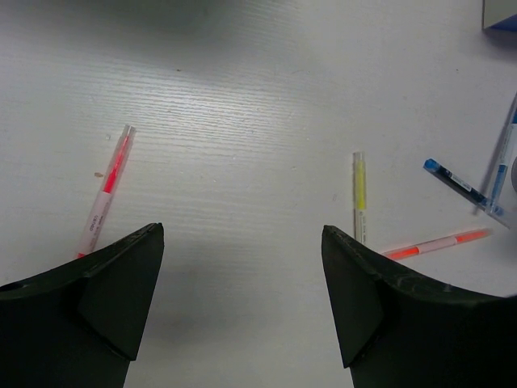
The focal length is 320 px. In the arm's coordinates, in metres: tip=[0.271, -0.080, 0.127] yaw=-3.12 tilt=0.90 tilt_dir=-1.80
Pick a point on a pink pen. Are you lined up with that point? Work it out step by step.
Pink pen: at (105, 197)
Where the gripper would land if lowered vertically: (204, 214)
Error right in the picture ~ -0.076 m
Error up in the picture ~ 0.015 m
Picture right, in the arm's axes = (cos(yaw), sin(yaw)) = (cos(-3.12), sin(-3.12)) = (-1.000, -0.022)
Picture up, in the arm's axes = (-sin(yaw), cos(yaw)) = (0.022, -1.000)
Move = error right * picture right + error up * picture up = -0.076 * (-1.000, -0.022) + 0.015 * (0.022, -1.000) = (0.076, -0.013) m
Goal = tip + move = (0.271, -0.080) + (0.076, -0.013) = (0.347, -0.093) m
Distance to move = sqrt(0.076**2 + (-0.013)**2) = 0.077 m
Lined up (within 0.02 m)? 0.077 >= 0.02, so no
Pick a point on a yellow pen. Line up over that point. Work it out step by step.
Yellow pen: at (359, 169)
Where the gripper would land if lowered vertically: (204, 214)
Error right in the picture ~ 0.142 m
Error up in the picture ~ 0.040 m
Picture right, in the arm's axes = (cos(yaw), sin(yaw)) = (cos(-3.12), sin(-3.12)) = (-1.000, -0.022)
Picture up, in the arm's axes = (-sin(yaw), cos(yaw)) = (0.022, -1.000)
Move = error right * picture right + error up * picture up = 0.142 * (-1.000, -0.022) + 0.040 * (0.022, -1.000) = (-0.141, -0.043) m
Goal = tip + move = (0.271, -0.080) + (-0.141, -0.043) = (0.130, -0.123) m
Distance to move = sqrt((-0.141)**2 + (-0.043)**2) = 0.147 m
Lined up already (within 0.02 m)? 0.147 >= 0.02, so no
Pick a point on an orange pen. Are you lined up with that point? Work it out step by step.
Orange pen: at (453, 240)
Where the gripper would land if lowered vertically: (204, 214)
Error right in the picture ~ 0.261 m
Error up in the picture ~ -0.032 m
Picture right, in the arm's axes = (cos(yaw), sin(yaw)) = (cos(-3.12), sin(-3.12)) = (-1.000, -0.022)
Picture up, in the arm's axes = (-sin(yaw), cos(yaw)) = (0.022, -1.000)
Move = error right * picture right + error up * picture up = 0.261 * (-1.000, -0.022) + (-0.032) * (0.022, -1.000) = (-0.262, 0.026) m
Goal = tip + move = (0.271, -0.080) + (-0.262, 0.026) = (0.009, -0.054) m
Distance to move = sqrt((-0.262)**2 + 0.026**2) = 0.263 m
Lined up (within 0.02 m)? 0.263 >= 0.02, so no
